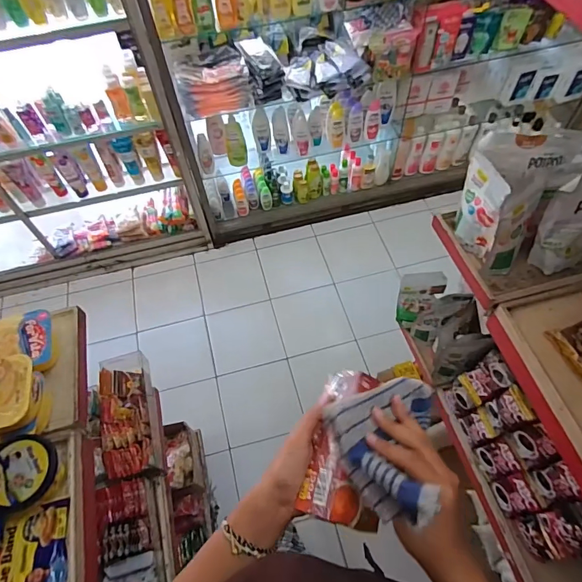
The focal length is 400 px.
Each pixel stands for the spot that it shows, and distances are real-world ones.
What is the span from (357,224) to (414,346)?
1.10m

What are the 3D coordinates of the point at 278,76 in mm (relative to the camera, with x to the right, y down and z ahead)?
(-47, -765, 1535)

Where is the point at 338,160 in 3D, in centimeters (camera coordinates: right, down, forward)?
(22.3, -60.3, 195.9)

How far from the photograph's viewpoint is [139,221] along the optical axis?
186.9cm

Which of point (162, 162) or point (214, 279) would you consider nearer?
point (162, 162)

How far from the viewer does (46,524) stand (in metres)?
0.53

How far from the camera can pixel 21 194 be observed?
163.7 cm

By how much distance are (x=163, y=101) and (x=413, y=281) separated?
1007 millimetres

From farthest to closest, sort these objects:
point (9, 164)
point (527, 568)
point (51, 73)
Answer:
1. point (51, 73)
2. point (9, 164)
3. point (527, 568)

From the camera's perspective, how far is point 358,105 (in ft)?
5.62

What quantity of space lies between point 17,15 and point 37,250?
0.97 m

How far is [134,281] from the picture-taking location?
1906 millimetres

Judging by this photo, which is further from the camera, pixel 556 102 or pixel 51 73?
pixel 556 102

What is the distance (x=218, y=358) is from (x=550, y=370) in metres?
1.28

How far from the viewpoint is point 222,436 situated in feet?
4.88

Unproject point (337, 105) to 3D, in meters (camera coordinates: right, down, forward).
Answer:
(0.189, -0.747, 1.724)

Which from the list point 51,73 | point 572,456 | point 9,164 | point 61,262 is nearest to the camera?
point 572,456

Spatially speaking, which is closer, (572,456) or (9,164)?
(572,456)

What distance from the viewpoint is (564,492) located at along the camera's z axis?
75.7 centimetres

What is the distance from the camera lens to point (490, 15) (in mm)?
1605

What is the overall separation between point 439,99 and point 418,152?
0.750 feet

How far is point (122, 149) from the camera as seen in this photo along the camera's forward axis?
5.182 ft

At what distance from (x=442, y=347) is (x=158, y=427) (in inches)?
28.87
